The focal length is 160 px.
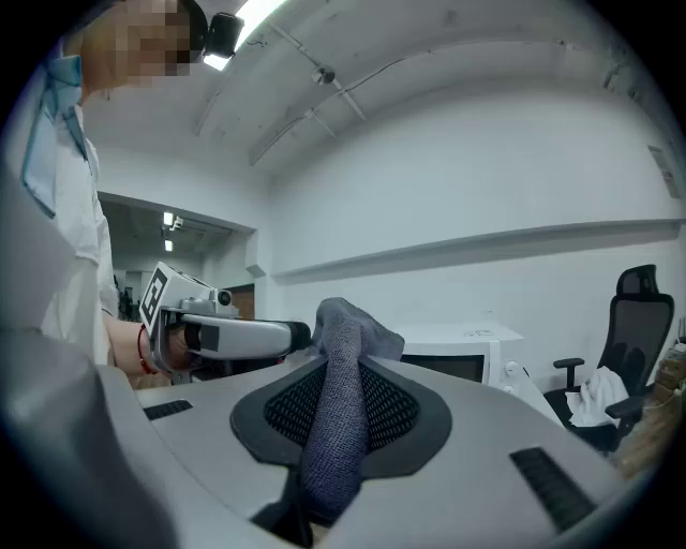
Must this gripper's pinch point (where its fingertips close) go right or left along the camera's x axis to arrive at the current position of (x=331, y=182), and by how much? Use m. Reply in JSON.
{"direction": "left", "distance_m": 0.118}

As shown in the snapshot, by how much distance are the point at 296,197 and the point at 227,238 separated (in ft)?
9.383

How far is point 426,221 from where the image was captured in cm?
103.2

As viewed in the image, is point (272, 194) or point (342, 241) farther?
point (272, 194)

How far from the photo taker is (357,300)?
1467mm

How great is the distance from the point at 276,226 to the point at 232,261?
192.5 cm

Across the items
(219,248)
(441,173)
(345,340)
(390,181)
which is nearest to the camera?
(345,340)

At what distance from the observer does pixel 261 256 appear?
79.01 inches

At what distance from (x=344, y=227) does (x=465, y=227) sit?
0.962 meters

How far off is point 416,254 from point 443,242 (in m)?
0.230

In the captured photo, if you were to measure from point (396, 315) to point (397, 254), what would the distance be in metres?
0.499

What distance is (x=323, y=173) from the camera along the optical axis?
5.448ft

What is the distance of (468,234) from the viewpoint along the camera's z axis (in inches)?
33.99

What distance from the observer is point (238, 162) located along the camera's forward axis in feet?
5.796

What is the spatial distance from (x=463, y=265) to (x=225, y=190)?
2659mm

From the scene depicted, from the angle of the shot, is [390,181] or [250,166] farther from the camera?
[250,166]

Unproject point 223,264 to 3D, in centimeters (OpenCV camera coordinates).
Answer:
(-303.1, -33.0, 353.4)

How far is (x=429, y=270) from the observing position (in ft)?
3.727

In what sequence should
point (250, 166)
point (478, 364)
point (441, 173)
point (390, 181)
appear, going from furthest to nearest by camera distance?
point (250, 166)
point (390, 181)
point (441, 173)
point (478, 364)

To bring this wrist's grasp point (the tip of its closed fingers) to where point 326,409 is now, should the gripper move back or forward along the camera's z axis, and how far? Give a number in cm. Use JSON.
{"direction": "back", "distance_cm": 2.5}

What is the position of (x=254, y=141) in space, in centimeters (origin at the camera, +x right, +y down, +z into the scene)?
(-124.7, -191.3, 169.7)

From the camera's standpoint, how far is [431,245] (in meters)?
1.066

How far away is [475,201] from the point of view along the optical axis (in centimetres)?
83.7

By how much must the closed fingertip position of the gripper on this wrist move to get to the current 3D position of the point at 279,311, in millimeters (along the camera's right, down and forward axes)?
(-862, 409, 1970)

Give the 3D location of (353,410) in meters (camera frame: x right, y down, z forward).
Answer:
(0.006, 0.079, 0.080)

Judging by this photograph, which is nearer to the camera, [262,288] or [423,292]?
[423,292]

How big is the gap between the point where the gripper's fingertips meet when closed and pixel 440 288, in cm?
120.6
